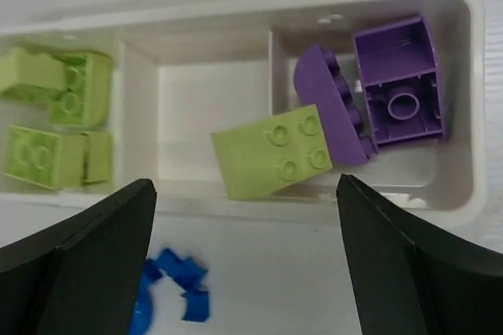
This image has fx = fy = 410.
**Question:** If the camera can't move and both are equally far away, which of the yellow-green brick located at <272, 153> or the white tray located at <201, 68> would need a more telephoto setting to fill the picture?
**Answer:** The yellow-green brick

**Question:** Ranked by vertical place in the image, with rank 1 nearest the top edge, which of the yellow-green brick located at <272, 153> or the blue lego located at <197, 311> has the lower-numbered rank?
**Answer:** The yellow-green brick

**Question:** Comparing the white tray located at <201, 68> with the yellow-green brick located at <272, 153>, is it an error to call the white tray located at <201, 68> the smaller one?
**Answer:** Yes

